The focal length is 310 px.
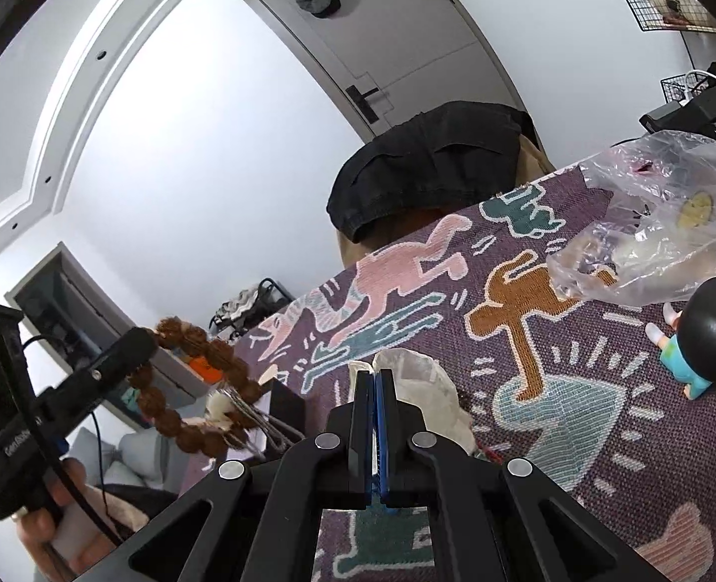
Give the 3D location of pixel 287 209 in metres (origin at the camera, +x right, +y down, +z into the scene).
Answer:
(-0.427, -0.489, 1.781)

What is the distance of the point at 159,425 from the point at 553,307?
0.335 metres

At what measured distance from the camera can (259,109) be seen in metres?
1.438

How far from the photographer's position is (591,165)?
24.3 cm

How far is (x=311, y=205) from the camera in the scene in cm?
175.7

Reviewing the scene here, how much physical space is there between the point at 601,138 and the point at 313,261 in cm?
172.9

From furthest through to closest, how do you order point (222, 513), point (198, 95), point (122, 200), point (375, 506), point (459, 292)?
1. point (122, 200)
2. point (198, 95)
3. point (459, 292)
4. point (375, 506)
5. point (222, 513)

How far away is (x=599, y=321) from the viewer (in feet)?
0.695

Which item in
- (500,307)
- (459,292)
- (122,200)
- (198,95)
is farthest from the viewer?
(122,200)

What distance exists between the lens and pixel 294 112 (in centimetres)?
144.6

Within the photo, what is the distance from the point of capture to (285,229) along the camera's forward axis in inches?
72.97

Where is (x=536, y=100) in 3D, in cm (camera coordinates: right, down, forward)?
(85.0, -93.6, 109.7)

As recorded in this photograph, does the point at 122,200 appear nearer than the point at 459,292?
No

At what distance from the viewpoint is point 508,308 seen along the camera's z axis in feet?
0.972

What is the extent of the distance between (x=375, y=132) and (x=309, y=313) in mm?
1280

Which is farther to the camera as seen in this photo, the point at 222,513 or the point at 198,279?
the point at 198,279

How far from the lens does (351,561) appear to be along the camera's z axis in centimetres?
18.7

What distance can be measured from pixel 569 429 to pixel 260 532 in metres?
0.223

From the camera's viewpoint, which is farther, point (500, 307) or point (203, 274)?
point (203, 274)

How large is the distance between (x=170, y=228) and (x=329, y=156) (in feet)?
4.137

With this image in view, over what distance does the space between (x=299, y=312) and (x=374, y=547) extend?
17.53 inches

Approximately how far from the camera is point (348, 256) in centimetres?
72.7

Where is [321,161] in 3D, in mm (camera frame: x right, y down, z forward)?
(-205, -721, 1600)
